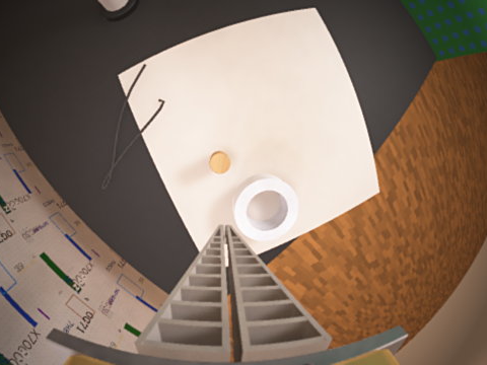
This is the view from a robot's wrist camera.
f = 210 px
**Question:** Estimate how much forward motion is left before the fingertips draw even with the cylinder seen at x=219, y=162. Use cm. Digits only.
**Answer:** 18.0

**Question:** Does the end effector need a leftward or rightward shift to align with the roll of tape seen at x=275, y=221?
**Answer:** right

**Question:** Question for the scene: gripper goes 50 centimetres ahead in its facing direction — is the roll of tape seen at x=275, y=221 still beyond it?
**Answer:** nope

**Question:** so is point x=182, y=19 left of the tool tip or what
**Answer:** yep

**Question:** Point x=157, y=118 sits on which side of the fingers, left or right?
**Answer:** left

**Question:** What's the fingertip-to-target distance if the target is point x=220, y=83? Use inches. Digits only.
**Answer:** 11.5

